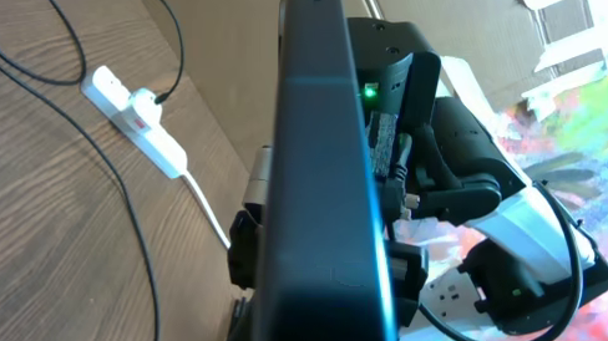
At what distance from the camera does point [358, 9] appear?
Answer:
The estimated depth of point [358, 9] from the camera is 0.858 metres.
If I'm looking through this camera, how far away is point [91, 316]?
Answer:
Looking through the camera, point [91, 316] is about 0.407 metres away.
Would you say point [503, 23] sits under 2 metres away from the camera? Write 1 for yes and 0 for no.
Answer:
1
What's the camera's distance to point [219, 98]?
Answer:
Seen from the camera, point [219, 98] lies at a depth of 0.944 metres.
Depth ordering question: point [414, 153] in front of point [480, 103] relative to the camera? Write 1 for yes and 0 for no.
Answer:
1
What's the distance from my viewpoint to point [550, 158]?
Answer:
Relative to the camera, point [550, 158] sits at a depth of 1.031 metres.
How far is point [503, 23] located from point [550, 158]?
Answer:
The straight-line distance between point [503, 23] and point [550, 158] is 0.375 metres.
